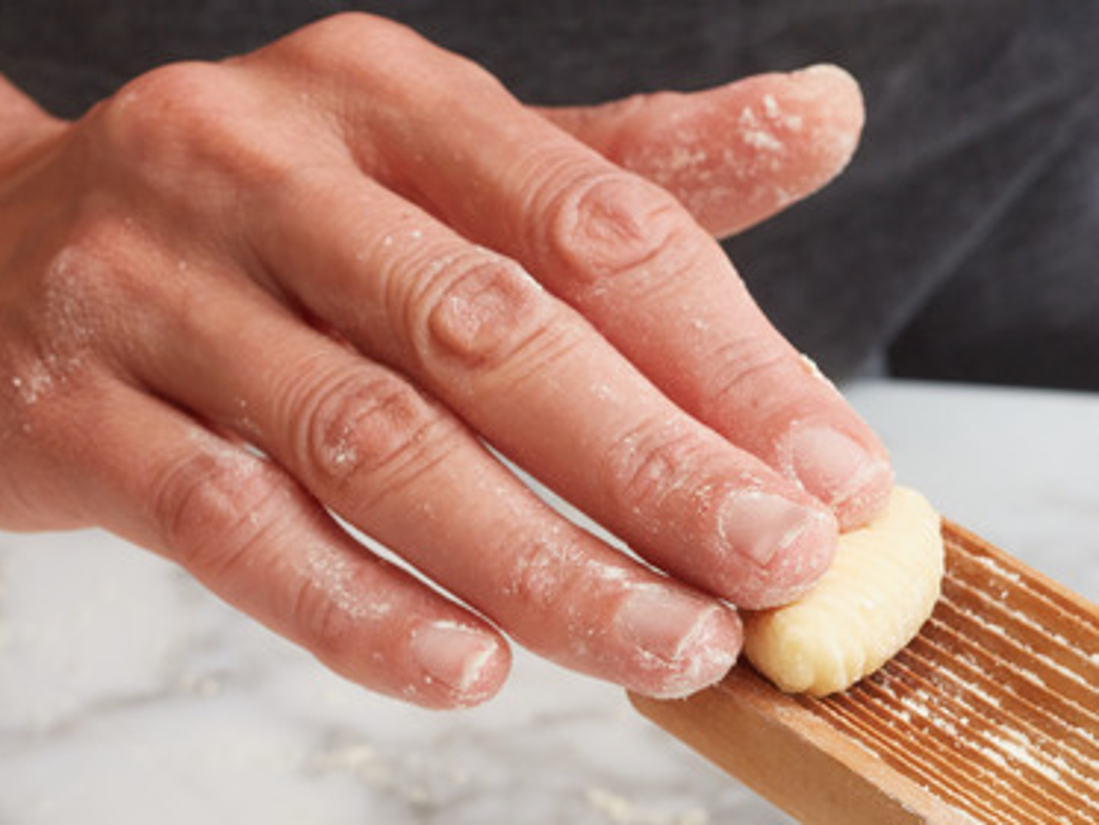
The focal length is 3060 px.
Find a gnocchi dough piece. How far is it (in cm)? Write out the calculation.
Position in the image: (855, 605)
Edge pixels: (773, 682), (938, 522)
Apparent size = sqrt((938 - 773)^2 + (682 - 522)^2) = 230 px
True size ≈ 3.0 cm
Depth = focal length * true size / apparent size = 3060 * 3.0 / 230 = 39.9 cm
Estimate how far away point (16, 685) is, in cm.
53.3
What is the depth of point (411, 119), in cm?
42.8
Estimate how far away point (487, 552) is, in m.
0.402
